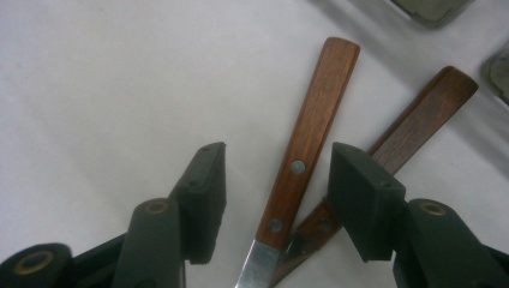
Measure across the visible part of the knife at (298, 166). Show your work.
True span ≈ 1.4 cm
Endpoints: (282, 160), (312, 171)
Span in the image = √((312 − 282)² + (171 − 160)²) = 32 px
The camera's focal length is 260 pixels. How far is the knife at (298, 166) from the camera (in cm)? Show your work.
Distance from the camera = focal length × true span ÷ span in the image = 260 × 1.4 ÷ 32 = 11.4 cm
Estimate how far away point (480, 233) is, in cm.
11.4
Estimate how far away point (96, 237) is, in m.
0.135
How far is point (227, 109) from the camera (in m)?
0.131
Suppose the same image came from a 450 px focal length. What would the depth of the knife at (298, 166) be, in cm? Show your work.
Distance from the camera = focal length × true span ÷ span in the image = 450 × 1.4 ÷ 32 = 19.7 cm
